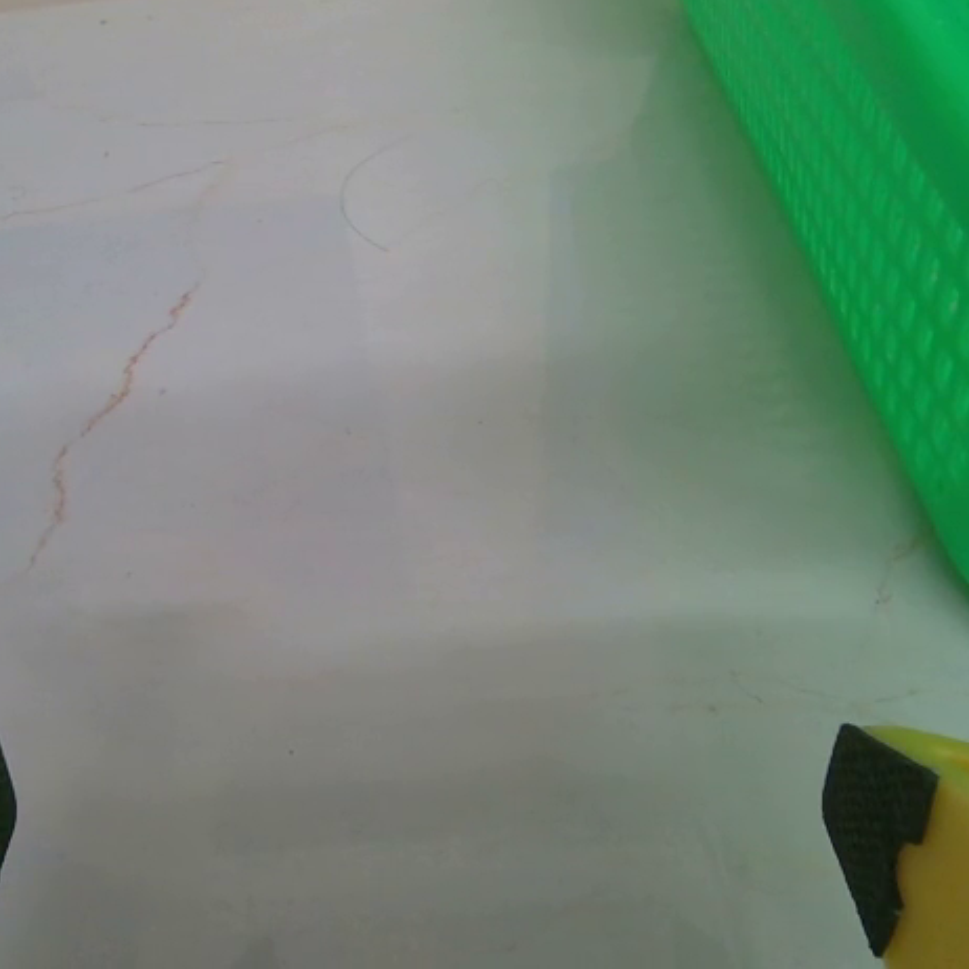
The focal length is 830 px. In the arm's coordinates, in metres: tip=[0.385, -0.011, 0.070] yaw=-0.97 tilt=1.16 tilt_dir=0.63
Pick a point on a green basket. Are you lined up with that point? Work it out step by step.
Green basket: at (898, 89)
Going straight down, the gripper lands at: (445, 895)
Error right in the picture: about 0.068 m
Error up in the picture: about 0.073 m
Picture right, in the arm's axes = (cos(yaw), sin(yaw)) = (cos(-0.97), sin(-0.97)) = (0.565, -0.825)
Picture up, in the arm's axes = (-sin(yaw), cos(yaw)) = (0.825, 0.565)
Move = error right * picture right + error up * picture up = 0.068 * (0.565, -0.825) + 0.073 * (0.825, 0.565) = (0.099, -0.015) m
New position = tip + move = (0.385, -0.011) + (0.099, -0.015) = (0.484, -0.026) m
Length of the move = sqrt(0.099^2 + (-0.015)^2) = 0.100 m
Lined up (within 0.02 m)? 0.100 >= 0.02, so no
